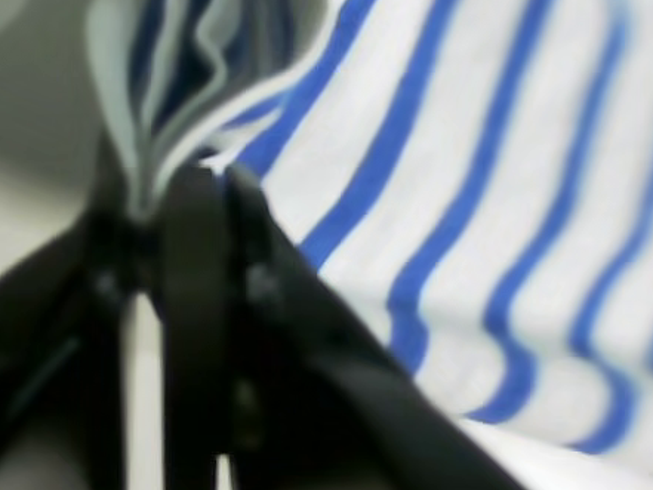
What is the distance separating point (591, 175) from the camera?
0.188 metres

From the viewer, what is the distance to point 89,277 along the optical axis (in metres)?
0.089

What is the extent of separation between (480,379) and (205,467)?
9.0 cm

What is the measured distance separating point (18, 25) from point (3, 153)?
2.6 centimetres

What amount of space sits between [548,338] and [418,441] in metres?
0.111

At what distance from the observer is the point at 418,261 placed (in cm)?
16.4

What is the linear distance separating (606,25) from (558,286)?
6.1cm

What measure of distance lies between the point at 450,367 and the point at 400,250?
0.026 metres

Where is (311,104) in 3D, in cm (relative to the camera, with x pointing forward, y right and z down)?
(15.5, -0.3, -2.7)

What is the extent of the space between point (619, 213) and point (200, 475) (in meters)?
0.129

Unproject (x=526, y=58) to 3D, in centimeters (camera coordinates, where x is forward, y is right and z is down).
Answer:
(18.3, 4.1, -4.0)

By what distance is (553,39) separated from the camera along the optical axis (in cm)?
18.7

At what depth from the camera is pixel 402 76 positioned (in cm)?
16.5

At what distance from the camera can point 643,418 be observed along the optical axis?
0.191 meters

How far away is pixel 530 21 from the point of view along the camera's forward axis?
0.604 feet

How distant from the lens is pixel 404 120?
163mm

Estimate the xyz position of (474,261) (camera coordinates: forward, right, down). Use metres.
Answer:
(0.169, 0.028, 0.003)

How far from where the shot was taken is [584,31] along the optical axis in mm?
191
